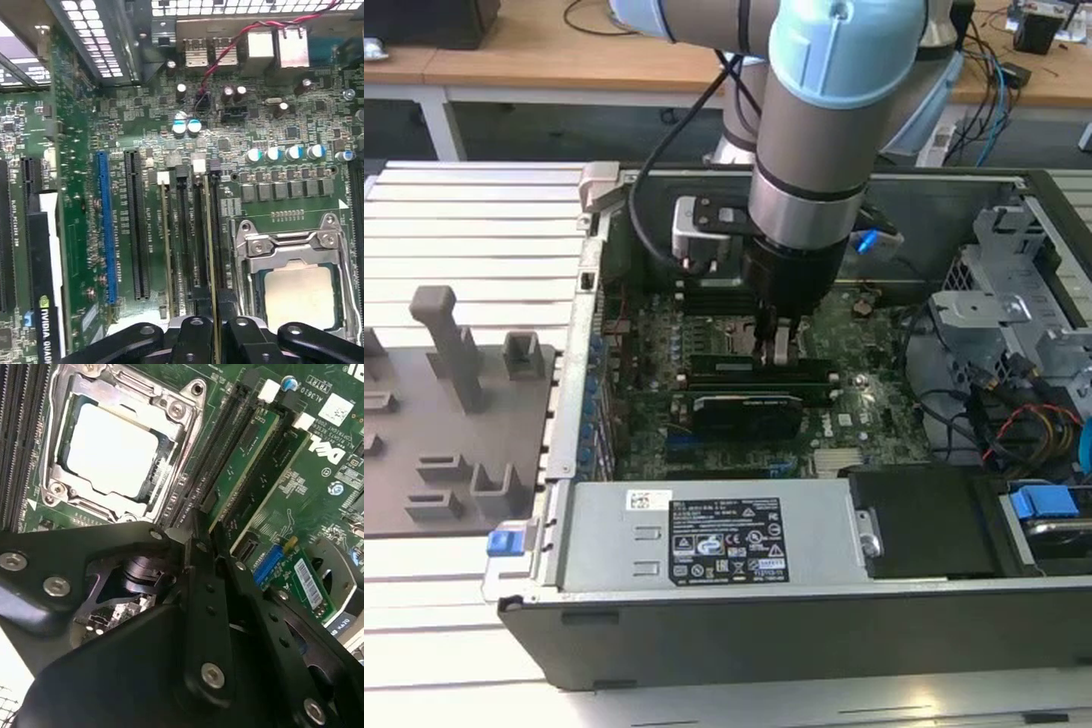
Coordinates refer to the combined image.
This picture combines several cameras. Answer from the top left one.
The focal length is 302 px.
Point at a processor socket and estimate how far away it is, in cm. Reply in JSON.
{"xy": [295, 284], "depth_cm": 18.5}
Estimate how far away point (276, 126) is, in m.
0.196
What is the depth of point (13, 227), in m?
0.182
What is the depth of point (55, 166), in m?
0.118
